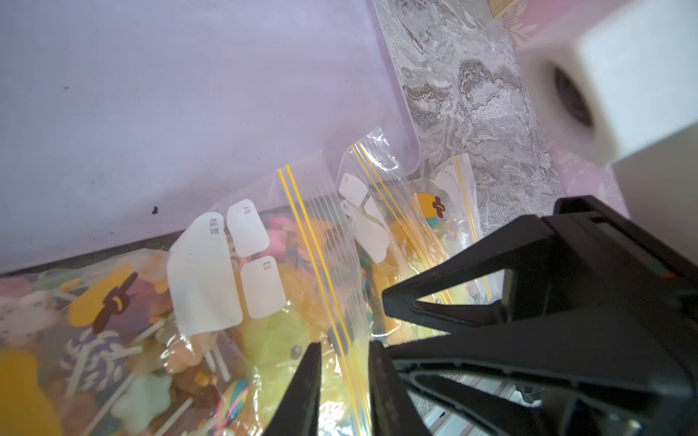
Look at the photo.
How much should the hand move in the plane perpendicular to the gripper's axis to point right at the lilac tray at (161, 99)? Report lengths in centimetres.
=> left 13.4 centimeters, up 7.8 centimeters
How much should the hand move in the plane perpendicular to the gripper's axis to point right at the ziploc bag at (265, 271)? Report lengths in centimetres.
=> left 4.2 centimeters, up 0.6 centimeters
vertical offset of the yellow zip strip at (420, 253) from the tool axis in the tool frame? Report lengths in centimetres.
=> down 3.3 centimeters
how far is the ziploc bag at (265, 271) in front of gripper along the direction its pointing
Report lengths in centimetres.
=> 3.8 centimeters
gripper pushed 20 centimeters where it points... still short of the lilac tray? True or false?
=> false
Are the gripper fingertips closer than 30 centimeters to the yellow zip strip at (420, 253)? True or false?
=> true
